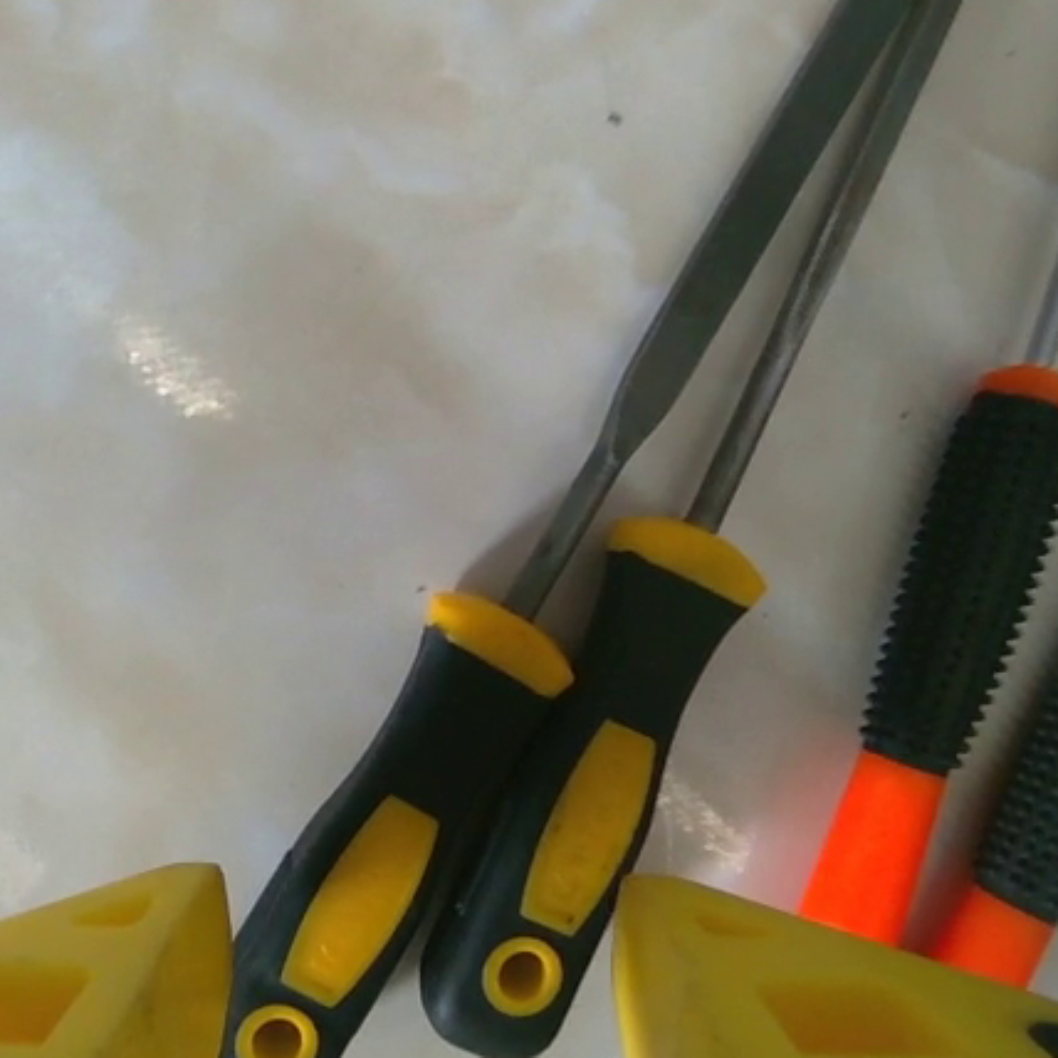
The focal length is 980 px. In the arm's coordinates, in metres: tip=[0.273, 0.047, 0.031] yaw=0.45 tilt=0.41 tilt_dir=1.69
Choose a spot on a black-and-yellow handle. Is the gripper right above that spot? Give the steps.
Black-and-yellow handle: at (507, 957)
Spot straight below the gripper: (415, 893)
Error right in the image ≈ 0.009 m
Error up in the image ≈ -0.007 m
Image right, in the arm's axes = (cos(yaw), sin(yaw)) = (cos(0.45), sin(0.45)) = (0.900, 0.435)
Image up, in the arm's axes = (-sin(yaw), cos(yaw)) = (-0.435, 0.900)
Move = error right · image right + error up · image up = 0.009 · (0.900, 0.435) + (-0.007) · (-0.435, 0.900) = (0.011, -0.002) m
Goal = tip + move = (0.273, 0.047) + (0.011, -0.002) = (0.284, 0.045) m
Distance to move = √(0.011² + (-0.002)²) = 0.011 m
Lined up (within 0.02 m)? 0.011 < 0.02, so yes
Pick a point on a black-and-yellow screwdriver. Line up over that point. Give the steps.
Black-and-yellow screwdriver: at (330, 925)
Spot straight below the gripper: (415, 893)
Error right in the image ≈ -0.009 m
Error up in the image ≈ -0.003 m
Image right, in the arm's axes = (cos(yaw), sin(yaw)) = (cos(0.45), sin(0.45)) = (0.900, 0.435)
Image up, in the arm's axes = (-sin(yaw), cos(yaw)) = (-0.435, 0.900)
Move = error right · image right + error up · image up = -0.009 · (0.900, 0.435) + (-0.003) · (-0.435, 0.900) = (-0.007, -0.007) m
Goal = tip + move = (0.273, 0.047) + (-0.007, -0.007) = (0.266, 0.040) m
Distance to move = √((-0.007)² + (-0.007)²) = 0.010 m
Lined up before the move (within 0.02 m)? 0.010 < 0.02, so yes
